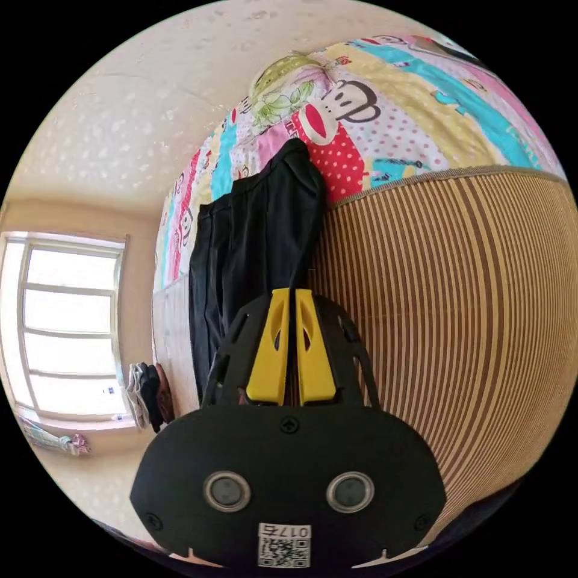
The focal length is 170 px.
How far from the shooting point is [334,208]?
181mm

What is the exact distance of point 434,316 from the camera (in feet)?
0.379

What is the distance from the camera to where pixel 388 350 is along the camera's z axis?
14.2 centimetres

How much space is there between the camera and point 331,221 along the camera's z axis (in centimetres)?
18.5

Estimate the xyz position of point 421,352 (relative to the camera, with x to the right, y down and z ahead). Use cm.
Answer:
(11.9, 5.1, 12.1)

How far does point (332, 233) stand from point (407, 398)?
19.5cm

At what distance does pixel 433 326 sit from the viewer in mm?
116

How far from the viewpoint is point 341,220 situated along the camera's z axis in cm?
17.6

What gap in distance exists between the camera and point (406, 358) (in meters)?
0.130

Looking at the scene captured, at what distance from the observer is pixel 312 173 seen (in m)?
0.184

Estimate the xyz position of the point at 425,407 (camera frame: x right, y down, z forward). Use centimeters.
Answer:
(13.1, 10.8, 11.0)
